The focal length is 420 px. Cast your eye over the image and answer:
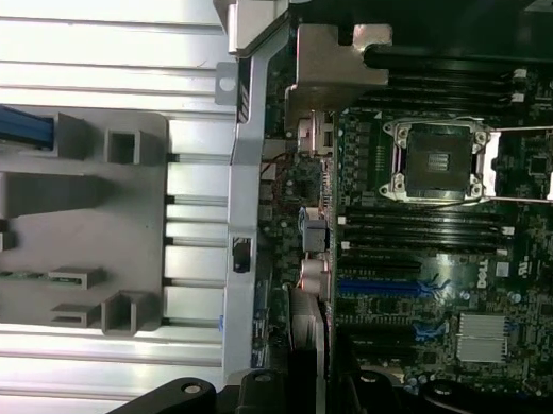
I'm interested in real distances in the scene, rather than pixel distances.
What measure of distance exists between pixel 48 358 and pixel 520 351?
45.4cm

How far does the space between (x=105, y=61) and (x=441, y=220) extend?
0.342 metres

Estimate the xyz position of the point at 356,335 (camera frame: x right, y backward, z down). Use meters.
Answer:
(0.074, -0.382, 0.120)

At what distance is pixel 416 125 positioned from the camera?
0.369m

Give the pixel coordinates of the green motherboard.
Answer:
(481, 265)

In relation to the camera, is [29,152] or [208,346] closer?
[29,152]

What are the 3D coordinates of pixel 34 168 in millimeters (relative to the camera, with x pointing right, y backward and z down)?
(-226, -396, -36)

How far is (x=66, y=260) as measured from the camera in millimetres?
401

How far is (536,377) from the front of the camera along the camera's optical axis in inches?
14.91

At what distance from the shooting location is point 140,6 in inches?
15.43

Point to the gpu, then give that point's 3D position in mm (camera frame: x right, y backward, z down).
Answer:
[313,357], at (12, -131, 48)

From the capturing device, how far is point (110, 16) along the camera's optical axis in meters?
0.394

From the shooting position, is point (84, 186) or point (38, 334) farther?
point (38, 334)

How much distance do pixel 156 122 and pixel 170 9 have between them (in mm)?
105

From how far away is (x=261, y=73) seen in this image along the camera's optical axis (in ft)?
0.791

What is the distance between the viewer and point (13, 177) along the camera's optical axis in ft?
0.865

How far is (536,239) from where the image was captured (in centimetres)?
37.2

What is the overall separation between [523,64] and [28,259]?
1.599 ft
